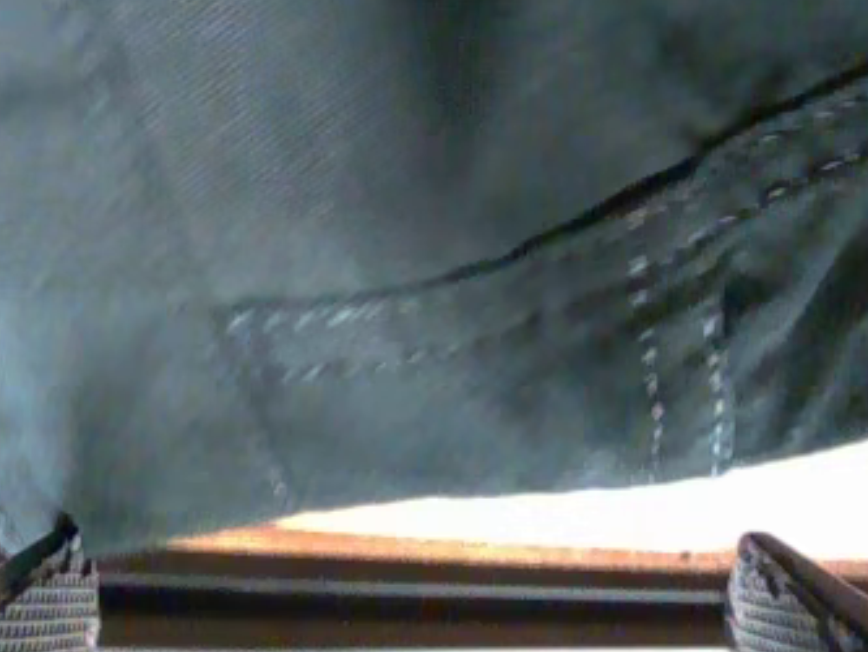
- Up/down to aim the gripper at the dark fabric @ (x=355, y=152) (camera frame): up
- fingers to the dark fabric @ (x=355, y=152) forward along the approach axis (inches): 1
